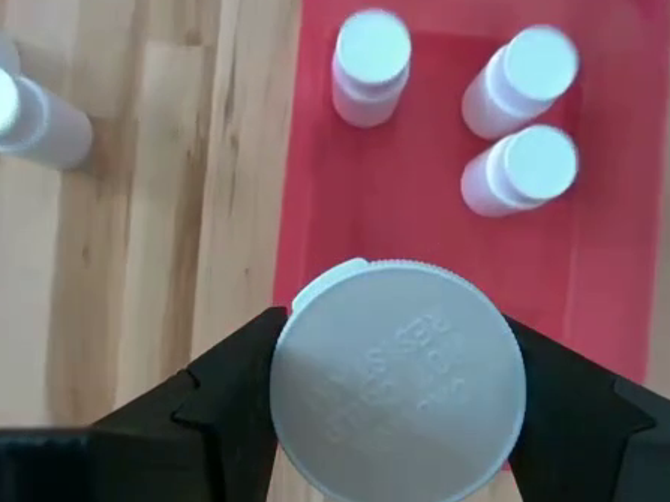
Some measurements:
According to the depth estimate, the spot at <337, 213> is 30.0 cm from the camera.
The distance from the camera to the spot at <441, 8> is 28.3 cm.
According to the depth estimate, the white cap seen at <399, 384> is 8.4 cm from the camera.
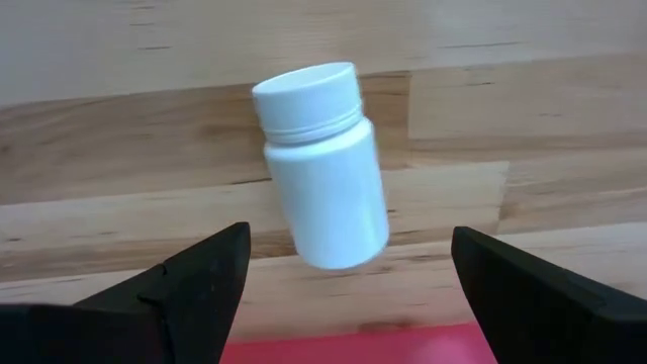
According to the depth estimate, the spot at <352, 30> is 12.2 cm from the camera.
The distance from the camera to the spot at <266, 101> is 10.0 cm.
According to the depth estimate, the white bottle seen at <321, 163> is 10.6 cm from the camera.
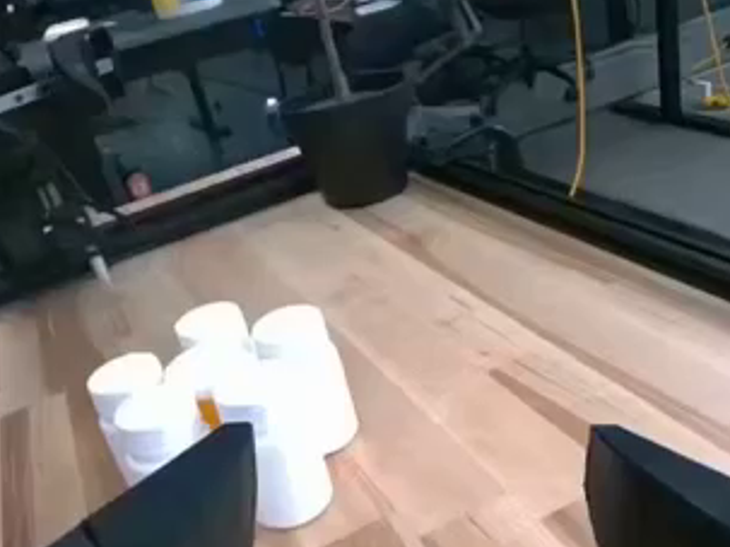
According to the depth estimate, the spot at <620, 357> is 41.9 cm from the camera.
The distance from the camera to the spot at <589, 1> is 374.2 cm.
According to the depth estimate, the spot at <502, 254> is 56.8 cm from the camera.
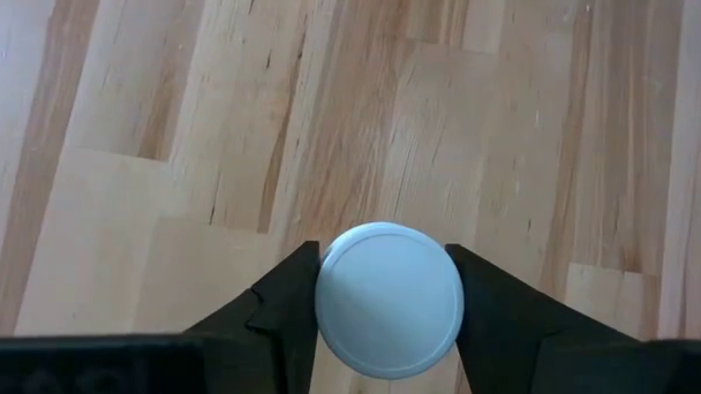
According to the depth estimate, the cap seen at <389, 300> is 8.7 cm from the camera.
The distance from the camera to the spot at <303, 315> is 8.0 cm.
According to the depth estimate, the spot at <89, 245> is 15.2 cm from the camera.
